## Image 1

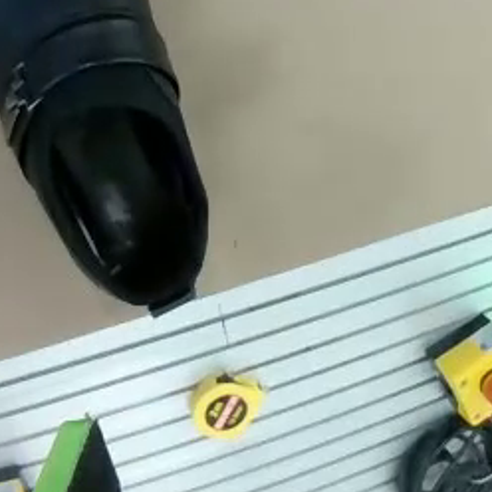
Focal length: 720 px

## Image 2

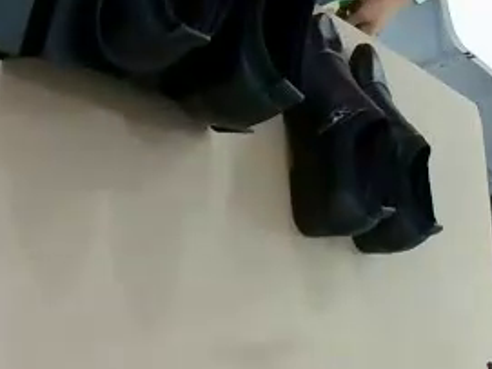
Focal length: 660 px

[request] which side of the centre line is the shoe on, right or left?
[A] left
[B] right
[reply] [B]
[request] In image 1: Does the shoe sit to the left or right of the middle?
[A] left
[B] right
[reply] [A]
